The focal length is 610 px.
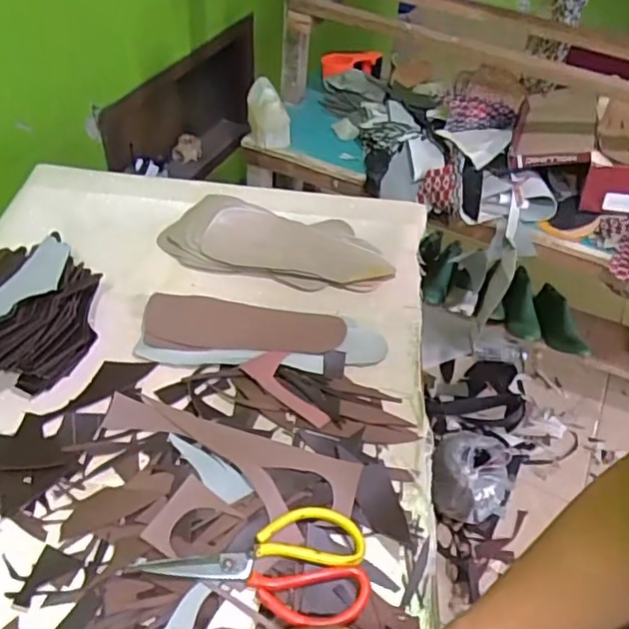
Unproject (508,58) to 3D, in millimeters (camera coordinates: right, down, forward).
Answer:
(331, -437, 1034)

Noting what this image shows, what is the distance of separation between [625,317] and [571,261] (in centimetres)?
53.1

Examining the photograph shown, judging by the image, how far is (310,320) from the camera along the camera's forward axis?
0.78 m

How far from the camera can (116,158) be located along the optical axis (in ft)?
4.82

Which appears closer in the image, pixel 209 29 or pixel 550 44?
pixel 550 44

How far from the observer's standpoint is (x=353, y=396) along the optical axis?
704mm

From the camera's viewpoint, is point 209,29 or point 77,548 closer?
point 77,548

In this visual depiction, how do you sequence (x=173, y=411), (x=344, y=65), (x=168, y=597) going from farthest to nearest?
(x=344, y=65) > (x=173, y=411) > (x=168, y=597)

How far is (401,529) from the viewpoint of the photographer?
602mm

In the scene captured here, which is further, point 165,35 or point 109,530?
point 165,35

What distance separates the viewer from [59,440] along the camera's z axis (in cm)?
63.6

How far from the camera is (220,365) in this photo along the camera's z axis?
715mm

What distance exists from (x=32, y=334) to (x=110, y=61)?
4.105 ft

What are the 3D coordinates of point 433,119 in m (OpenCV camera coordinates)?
(0.250, -0.409, 1.269)

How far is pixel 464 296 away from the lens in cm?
144.3

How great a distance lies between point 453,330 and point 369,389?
94.2cm

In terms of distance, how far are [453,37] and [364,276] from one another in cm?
52.1

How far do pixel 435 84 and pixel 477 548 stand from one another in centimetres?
101.9

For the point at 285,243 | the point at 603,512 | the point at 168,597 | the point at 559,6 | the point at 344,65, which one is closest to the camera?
the point at 603,512

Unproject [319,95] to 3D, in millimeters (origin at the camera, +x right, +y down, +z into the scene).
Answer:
(12, -488, 1349)

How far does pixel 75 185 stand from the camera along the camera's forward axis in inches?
35.40

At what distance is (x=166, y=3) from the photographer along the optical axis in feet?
4.93

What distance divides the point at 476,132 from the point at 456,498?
751mm
